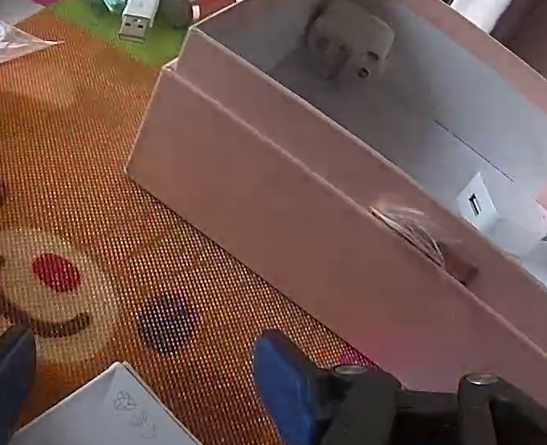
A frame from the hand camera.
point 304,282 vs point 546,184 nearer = point 304,282
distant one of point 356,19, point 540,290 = point 356,19
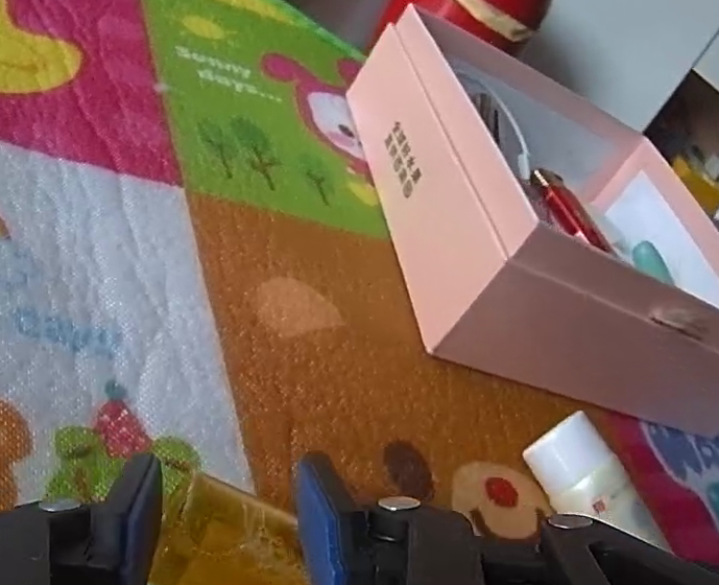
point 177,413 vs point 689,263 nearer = point 177,413
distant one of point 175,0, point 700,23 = point 700,23
